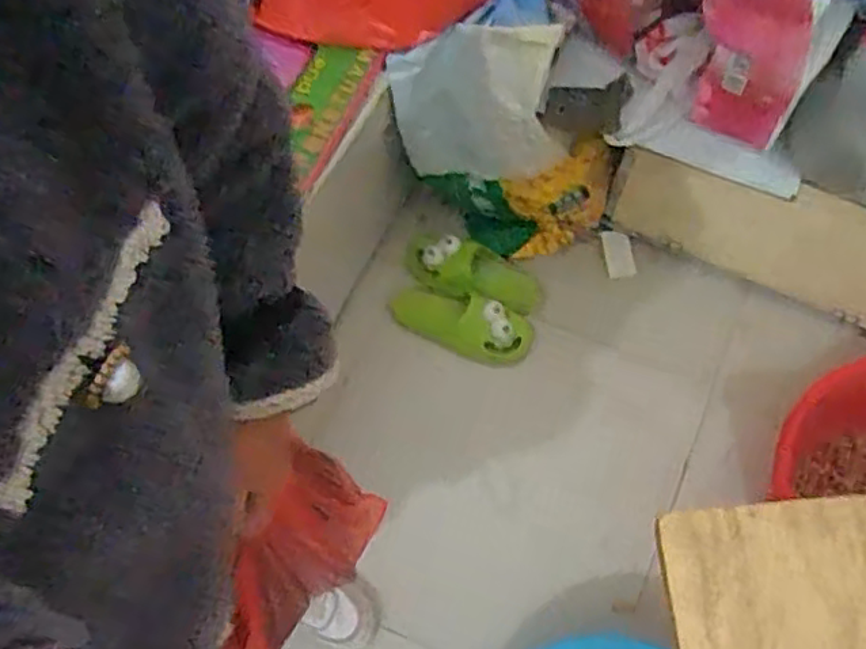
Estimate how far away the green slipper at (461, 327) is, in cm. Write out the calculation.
Edges: (391, 299), (531, 346)
Physical size across the view ≈ 27.1 cm
Size in the image = √((531 - 391)² + (346 - 299)²) = 148 px
Focal length ≈ 760 px
Distance from the camera = focal length × physical size / size in the image = 760 × 27.1 / 148 = 139.2 cm
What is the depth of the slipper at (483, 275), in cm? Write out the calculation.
Edges: (412, 252), (541, 295)
Physical size across the view ≈ 25.0 cm
Size in the image = √((541 - 412)² + (295 - 252)²) = 136 px
Distance from the camera = focal length × physical size / size in the image = 760 × 25.0 / 136 = 139.7 cm
